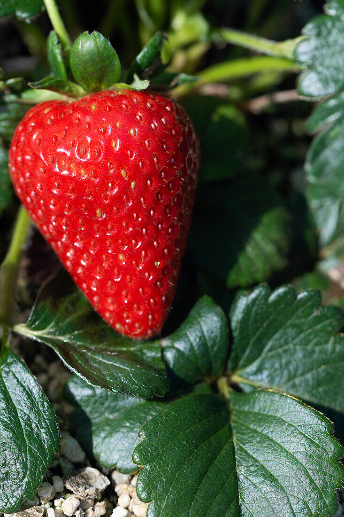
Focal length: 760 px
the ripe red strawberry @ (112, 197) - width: 3.1 centimeters.
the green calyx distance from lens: 13.6 centimeters.
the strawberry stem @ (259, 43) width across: 0.3 centimeters.
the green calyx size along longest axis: 3.5 centimeters.
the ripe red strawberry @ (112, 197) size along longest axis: 4.4 centimeters.
